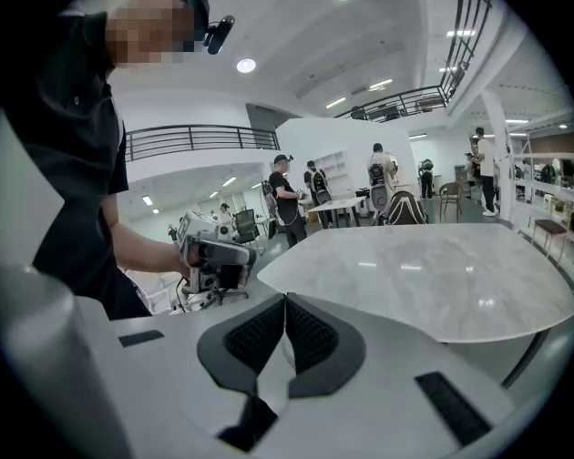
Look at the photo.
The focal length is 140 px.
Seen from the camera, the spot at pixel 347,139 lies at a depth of 3.17 m.
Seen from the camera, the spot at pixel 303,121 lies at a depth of 3.70 m.
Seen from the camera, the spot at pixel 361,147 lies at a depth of 3.05 m.
